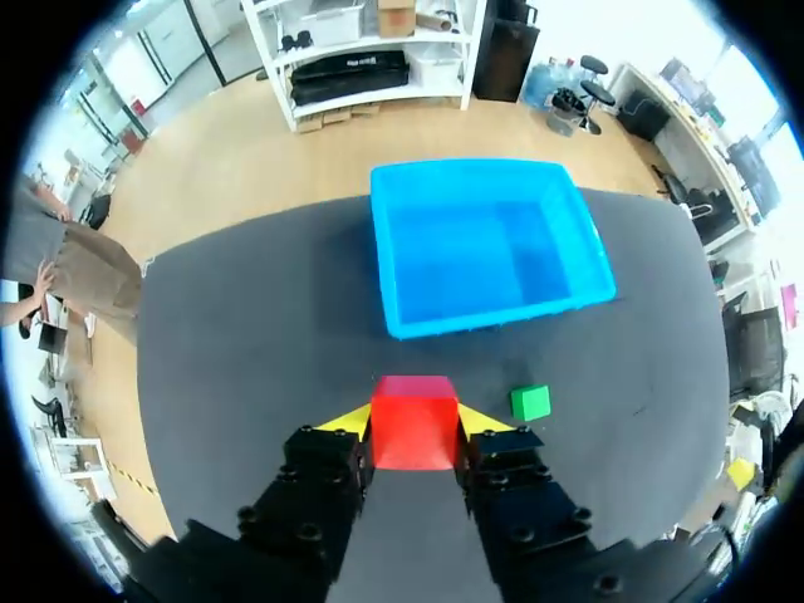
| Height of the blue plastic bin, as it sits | 7.3 cm. |
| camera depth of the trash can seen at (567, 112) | 115.4 cm. |
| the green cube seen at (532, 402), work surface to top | 2.8 cm. |
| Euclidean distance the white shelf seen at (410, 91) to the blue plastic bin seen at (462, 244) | 153.7 cm. |
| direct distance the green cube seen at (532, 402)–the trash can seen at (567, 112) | 187.5 cm. |
